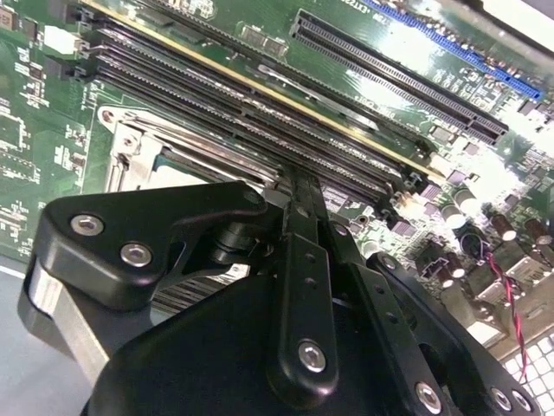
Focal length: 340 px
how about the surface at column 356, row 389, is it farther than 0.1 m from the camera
Nope
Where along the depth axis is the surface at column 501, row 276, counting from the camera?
14.8 cm
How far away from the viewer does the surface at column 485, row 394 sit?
7.7 cm
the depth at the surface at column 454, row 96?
13.0 cm
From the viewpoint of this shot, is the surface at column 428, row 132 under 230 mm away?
Yep
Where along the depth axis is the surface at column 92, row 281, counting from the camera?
6.6 cm
